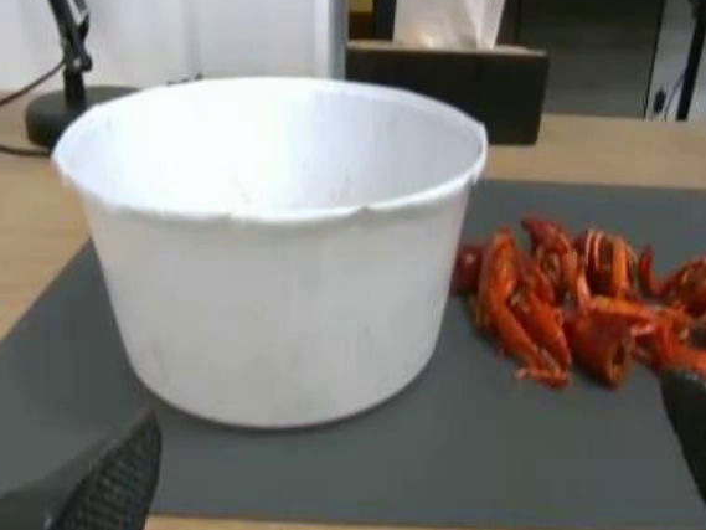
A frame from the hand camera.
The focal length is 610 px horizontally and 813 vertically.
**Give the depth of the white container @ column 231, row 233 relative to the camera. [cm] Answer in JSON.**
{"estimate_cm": 25.3}

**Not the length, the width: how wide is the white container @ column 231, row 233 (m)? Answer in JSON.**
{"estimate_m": 0.174}

